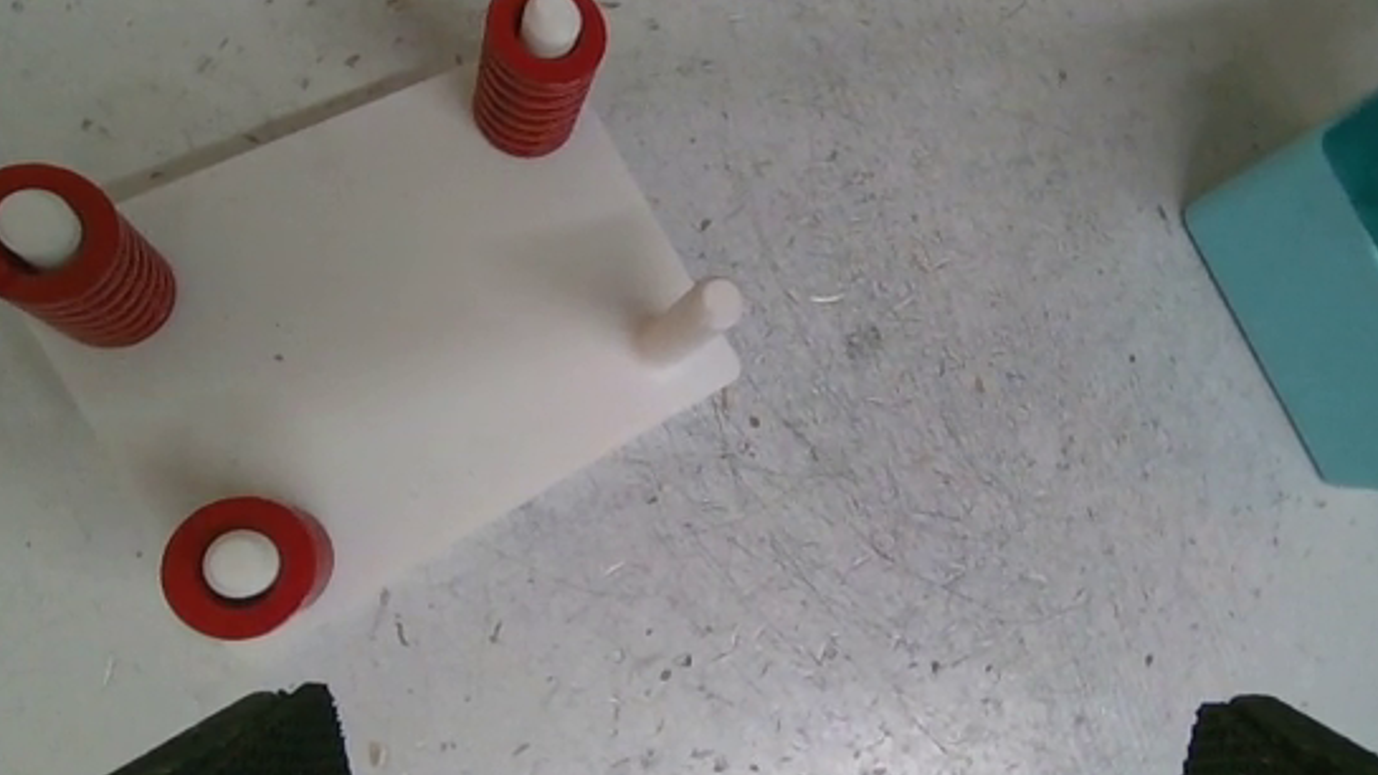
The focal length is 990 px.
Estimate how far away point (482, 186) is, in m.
0.284
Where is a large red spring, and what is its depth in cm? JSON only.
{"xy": [530, 94], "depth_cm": 24.9}
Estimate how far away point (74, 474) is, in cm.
25.1
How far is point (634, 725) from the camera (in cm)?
29.1
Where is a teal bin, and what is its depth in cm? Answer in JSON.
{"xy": [1328, 272], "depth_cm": 34.2}
